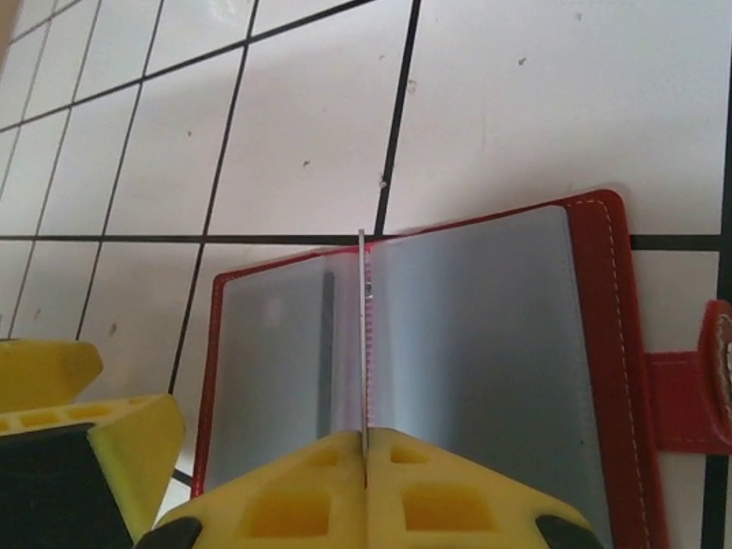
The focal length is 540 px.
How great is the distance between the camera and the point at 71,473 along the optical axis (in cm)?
12.5

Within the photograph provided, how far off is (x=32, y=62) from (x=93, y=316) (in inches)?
12.16

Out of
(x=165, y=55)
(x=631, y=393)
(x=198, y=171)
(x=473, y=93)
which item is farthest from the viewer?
(x=165, y=55)

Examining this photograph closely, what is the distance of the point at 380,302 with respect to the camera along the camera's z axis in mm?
176

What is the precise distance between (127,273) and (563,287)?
0.738ft

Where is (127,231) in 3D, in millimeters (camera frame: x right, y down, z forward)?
(-130, -24, 290)

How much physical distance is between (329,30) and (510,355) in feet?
0.510

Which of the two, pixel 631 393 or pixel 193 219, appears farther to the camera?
pixel 193 219

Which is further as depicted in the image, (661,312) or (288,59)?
(288,59)

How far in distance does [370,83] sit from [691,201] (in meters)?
0.118

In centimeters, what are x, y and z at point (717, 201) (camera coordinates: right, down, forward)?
(8.1, -1.7, 12.5)

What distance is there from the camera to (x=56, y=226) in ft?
1.153

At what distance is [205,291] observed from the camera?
23.6cm

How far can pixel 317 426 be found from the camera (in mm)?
180

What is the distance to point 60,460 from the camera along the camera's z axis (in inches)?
4.87

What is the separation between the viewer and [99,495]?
0.130 metres

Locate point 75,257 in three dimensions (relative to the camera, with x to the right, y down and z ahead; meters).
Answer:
(-0.177, -0.010, 0.322)

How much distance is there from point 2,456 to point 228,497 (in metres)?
0.078

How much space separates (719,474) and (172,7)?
345mm

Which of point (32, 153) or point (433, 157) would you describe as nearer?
point (433, 157)

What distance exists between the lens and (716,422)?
4.56 inches

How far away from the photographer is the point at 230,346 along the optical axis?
0.216m

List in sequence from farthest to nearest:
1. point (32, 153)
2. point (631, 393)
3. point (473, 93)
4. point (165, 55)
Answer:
point (32, 153), point (165, 55), point (473, 93), point (631, 393)
